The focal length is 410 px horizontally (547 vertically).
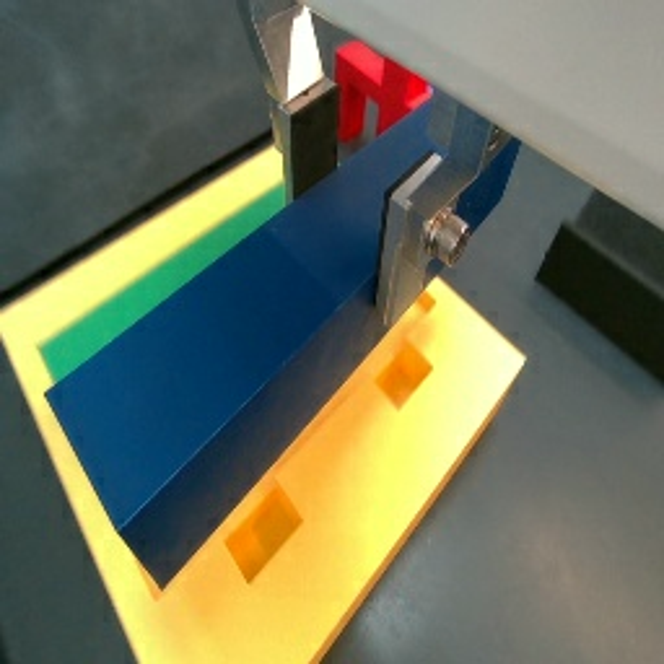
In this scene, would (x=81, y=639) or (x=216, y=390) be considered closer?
(x=216, y=390)

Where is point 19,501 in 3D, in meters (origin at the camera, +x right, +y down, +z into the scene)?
(-0.184, 0.076, 0.243)

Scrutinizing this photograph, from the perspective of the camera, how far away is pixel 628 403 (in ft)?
0.981

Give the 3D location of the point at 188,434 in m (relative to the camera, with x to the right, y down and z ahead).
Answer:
(-0.032, 0.018, 0.095)

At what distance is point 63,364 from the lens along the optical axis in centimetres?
19.9

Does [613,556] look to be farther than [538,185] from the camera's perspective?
No

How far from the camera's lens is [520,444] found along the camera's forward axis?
279mm

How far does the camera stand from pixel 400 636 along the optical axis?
22.1cm

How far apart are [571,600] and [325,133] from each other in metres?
0.240

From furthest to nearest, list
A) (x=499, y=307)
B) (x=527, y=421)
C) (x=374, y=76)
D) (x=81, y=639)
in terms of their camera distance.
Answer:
(x=374, y=76) → (x=499, y=307) → (x=527, y=421) → (x=81, y=639)

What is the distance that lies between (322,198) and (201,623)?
0.468ft

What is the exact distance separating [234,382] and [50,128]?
325 mm

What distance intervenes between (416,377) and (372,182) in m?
0.133

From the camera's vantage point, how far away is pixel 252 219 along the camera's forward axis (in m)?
0.254

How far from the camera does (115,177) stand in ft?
1.152

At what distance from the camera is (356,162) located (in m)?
0.154

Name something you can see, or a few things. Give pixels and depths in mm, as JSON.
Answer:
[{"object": "board", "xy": [392, 509], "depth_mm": 201}]

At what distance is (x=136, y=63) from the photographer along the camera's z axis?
0.355m
